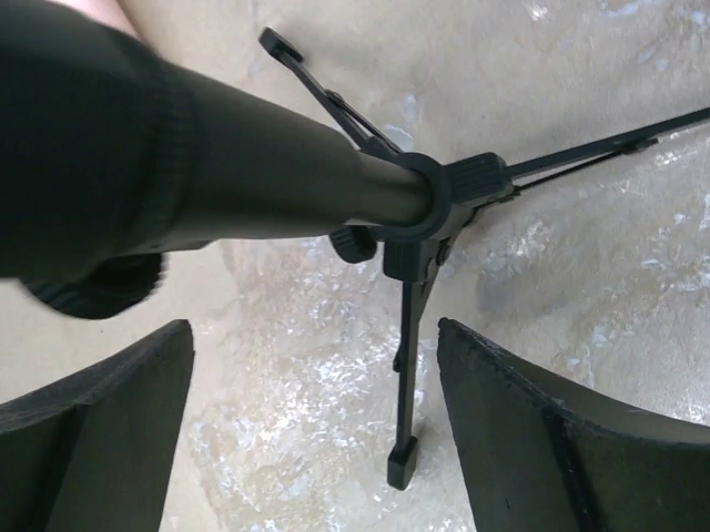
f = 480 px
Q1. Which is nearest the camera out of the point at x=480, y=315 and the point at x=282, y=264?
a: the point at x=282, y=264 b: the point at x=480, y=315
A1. b

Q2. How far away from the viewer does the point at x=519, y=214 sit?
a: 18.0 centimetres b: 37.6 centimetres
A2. a

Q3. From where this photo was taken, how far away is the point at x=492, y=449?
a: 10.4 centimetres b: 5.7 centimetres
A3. a

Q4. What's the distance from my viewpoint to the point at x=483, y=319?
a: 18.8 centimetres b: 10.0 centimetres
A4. a

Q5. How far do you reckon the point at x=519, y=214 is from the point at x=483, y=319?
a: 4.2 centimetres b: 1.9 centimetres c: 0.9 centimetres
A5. a

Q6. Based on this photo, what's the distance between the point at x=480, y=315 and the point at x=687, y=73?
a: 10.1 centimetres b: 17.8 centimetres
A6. a

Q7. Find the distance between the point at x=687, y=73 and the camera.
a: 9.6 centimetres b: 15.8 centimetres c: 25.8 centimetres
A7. b

